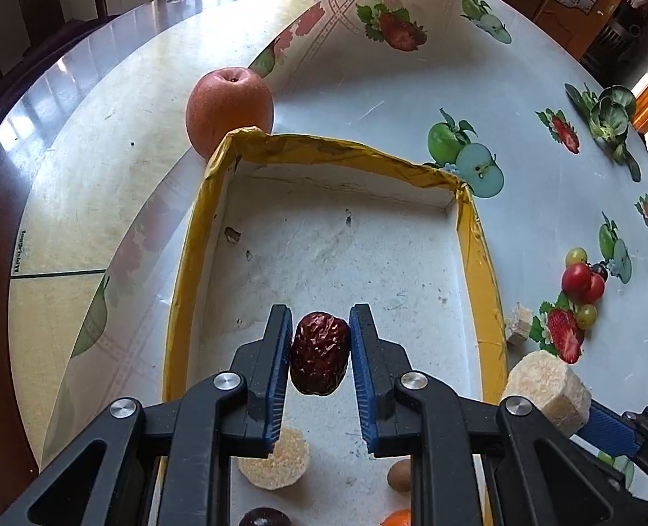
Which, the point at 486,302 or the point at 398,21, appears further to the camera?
the point at 398,21

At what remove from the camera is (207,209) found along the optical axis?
18.4cm

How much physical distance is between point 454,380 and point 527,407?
0.166 metres

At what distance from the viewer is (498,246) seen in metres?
0.285

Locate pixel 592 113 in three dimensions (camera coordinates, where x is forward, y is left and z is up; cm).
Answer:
(39.8, -44.0, 22.7)

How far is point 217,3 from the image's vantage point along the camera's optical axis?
1.343ft

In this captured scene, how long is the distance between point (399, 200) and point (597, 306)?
26.1 cm

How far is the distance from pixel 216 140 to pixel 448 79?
0.265 m

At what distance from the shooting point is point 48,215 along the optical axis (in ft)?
0.756

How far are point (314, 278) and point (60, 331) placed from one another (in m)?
0.197

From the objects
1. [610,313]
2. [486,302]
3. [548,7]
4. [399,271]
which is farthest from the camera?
[548,7]

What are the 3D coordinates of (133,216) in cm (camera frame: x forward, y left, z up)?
(25.2, 15.6, 3.5)

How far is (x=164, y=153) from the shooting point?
0.924 ft

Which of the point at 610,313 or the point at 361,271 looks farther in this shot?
the point at 610,313

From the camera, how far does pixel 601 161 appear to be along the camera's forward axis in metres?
0.373

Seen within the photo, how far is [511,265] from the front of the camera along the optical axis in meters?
0.281

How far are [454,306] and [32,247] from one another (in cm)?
34.5

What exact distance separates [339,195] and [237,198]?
0.251ft

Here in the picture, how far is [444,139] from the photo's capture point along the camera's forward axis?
0.308 m

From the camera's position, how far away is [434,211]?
27.5cm

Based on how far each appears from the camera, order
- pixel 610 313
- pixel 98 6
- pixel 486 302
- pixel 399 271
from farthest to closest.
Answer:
pixel 98 6 > pixel 610 313 > pixel 399 271 > pixel 486 302

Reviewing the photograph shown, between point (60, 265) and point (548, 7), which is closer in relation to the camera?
point (60, 265)

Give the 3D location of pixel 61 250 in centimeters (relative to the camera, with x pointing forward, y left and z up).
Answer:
(22.4, 21.3, 0.4)
